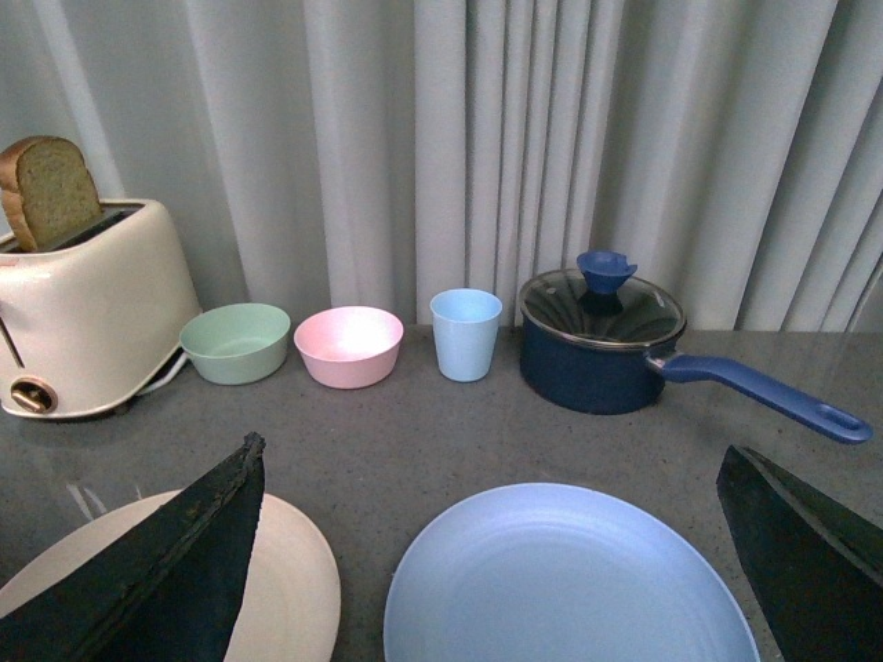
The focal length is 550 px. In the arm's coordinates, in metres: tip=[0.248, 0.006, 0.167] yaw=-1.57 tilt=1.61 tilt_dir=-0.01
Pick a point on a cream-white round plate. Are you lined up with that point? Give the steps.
Cream-white round plate: at (290, 614)
Spot straight below the gripper: below the picture
Gap right in the picture ≈ -0.113 m
Gap up in the picture ≈ 0.151 m
Picture right, in the arm's axes = (cos(yaw), sin(yaw)) = (cos(-1.57), sin(-1.57)) = (0.001, -1.000)
Picture up, in the arm's axes = (-sin(yaw), cos(yaw)) = (1.000, 0.001)
Move = gap right × picture right + gap up × picture up = -0.113 × (0.001, -1.000) + 0.151 × (1.000, 0.001) = (0.151, 0.113) m
Goal = tip + move = (0.248, 0.006) + (0.151, 0.113) = (0.399, 0.119) m
Length of the move = √(0.151² + 0.113²) = 0.189 m
Lined up (within 0.02 m)? 0.189 ≥ 0.02, so no
